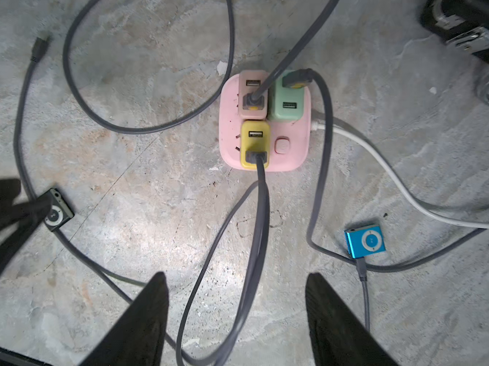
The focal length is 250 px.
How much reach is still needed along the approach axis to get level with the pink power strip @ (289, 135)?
0.179m

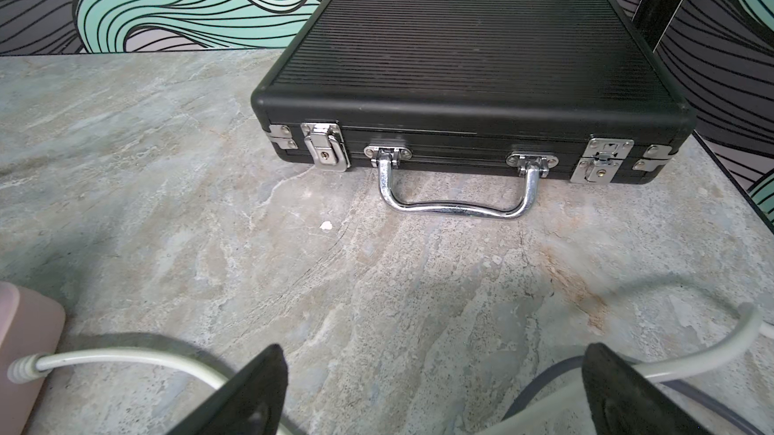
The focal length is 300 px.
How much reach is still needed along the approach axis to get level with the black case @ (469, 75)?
0.174m

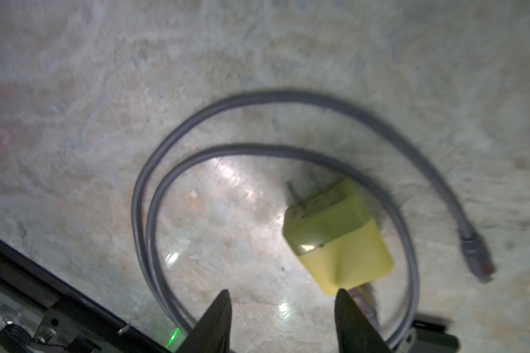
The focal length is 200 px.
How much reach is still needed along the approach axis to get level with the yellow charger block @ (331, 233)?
0.011m

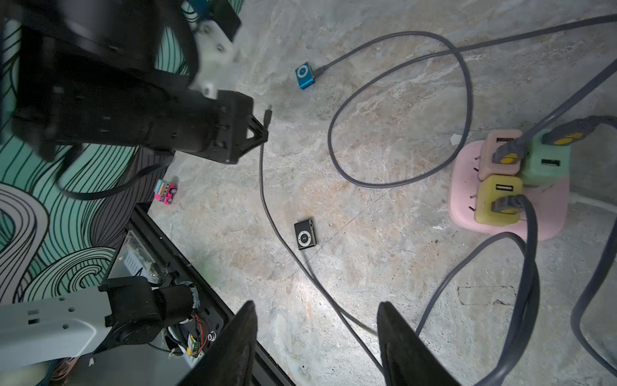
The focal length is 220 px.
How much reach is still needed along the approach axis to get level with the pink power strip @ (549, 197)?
0.132m

